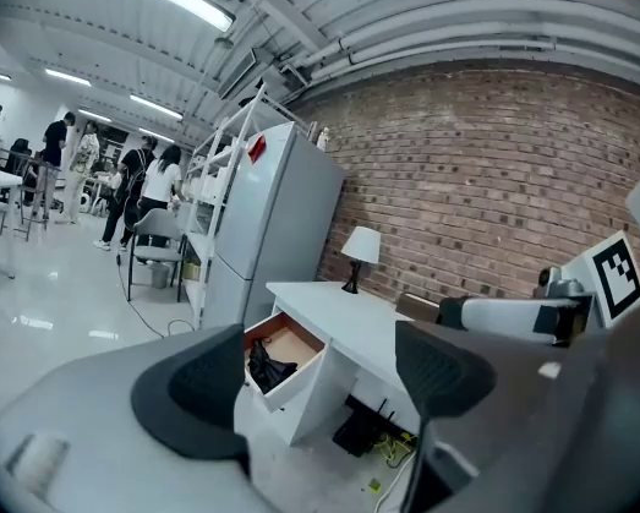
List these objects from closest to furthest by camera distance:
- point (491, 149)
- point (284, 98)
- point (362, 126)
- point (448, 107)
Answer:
point (491, 149) < point (448, 107) < point (362, 126) < point (284, 98)

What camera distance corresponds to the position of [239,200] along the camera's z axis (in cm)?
103.6

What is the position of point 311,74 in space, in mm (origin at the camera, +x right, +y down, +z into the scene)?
(-111, -1841, 1362)

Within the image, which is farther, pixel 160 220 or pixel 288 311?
pixel 160 220

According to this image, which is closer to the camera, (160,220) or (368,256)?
(368,256)

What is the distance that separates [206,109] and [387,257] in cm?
457.7

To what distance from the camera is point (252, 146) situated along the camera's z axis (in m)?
0.968

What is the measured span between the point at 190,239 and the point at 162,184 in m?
0.954

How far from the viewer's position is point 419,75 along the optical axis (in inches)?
36.60

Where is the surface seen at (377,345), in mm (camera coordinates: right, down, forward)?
(173, 278, 532)

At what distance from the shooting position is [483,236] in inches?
28.45

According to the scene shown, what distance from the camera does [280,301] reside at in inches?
31.27

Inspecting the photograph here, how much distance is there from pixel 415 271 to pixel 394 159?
73.0 cm

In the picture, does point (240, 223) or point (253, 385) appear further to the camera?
point (240, 223)

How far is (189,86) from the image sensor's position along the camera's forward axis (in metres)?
2.077

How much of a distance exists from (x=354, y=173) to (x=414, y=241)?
0.678 metres

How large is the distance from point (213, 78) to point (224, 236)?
9.911ft

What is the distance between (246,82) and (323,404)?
3257 mm

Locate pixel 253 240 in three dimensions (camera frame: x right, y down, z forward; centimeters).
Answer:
(-32.5, -7.5, 88.3)

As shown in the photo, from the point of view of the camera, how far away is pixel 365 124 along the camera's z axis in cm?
122.9

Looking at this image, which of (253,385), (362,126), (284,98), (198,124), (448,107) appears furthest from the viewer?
(198,124)

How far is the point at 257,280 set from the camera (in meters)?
0.964

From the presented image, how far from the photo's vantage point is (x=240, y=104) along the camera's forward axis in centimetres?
124.9
